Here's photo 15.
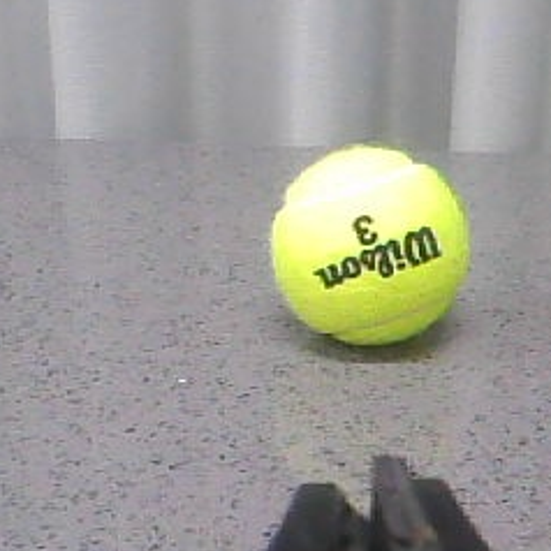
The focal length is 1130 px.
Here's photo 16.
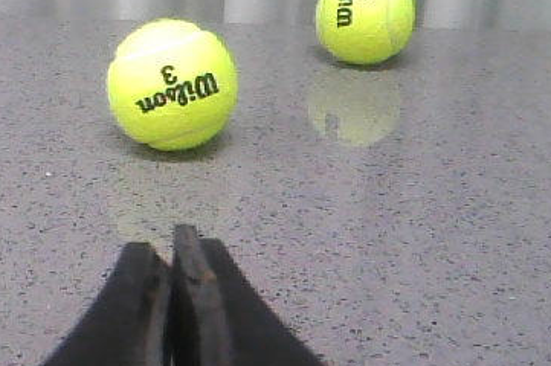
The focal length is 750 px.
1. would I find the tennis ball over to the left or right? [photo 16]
Left.
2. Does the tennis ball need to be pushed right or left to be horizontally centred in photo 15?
Left.
